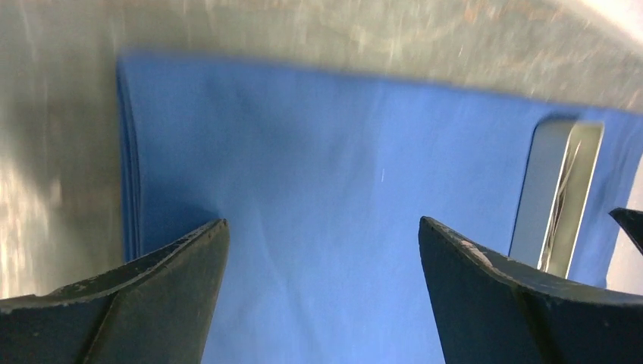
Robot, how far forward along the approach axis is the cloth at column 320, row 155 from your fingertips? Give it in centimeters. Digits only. 3.8
